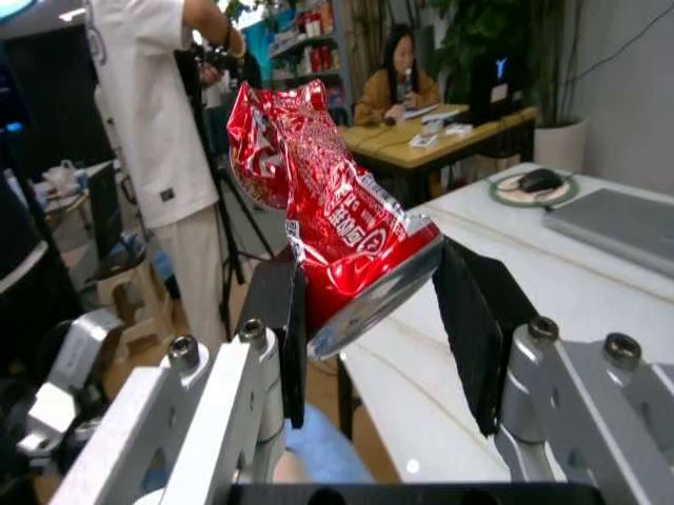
> How far does the camera sit from the spot at pixel [286, 354]?
It's roughly 9.2 cm from the lens.
> the depth at the spot at pixel [500, 37]?
Its depth is about 241.0 cm.
> In three-dimensional space, how far apart are the spot at pixel [502, 72] and the spot at pixel [384, 329]?
About 147.4 cm, straight-line.
> Tell me if the spot at pixel [145, 120] is beyond 60 cm from the camera. Write 1 for yes and 0 for no.
1
> Give me the range from the camera to the spot at pixel [502, 72].
Roughly 165.0 cm from the viewpoint.
> Please compare the spot at pixel [626, 85] and the spot at pixel [557, 398] and say which is nearer to the camera.
The spot at pixel [557, 398], it seems.
> Calculate the distance from the spot at pixel [145, 120] to the spot at pixel [500, 37].
About 236.1 cm, straight-line.
> The spot at pixel [384, 329] is how far from the camera?
It's 61.9 cm away.
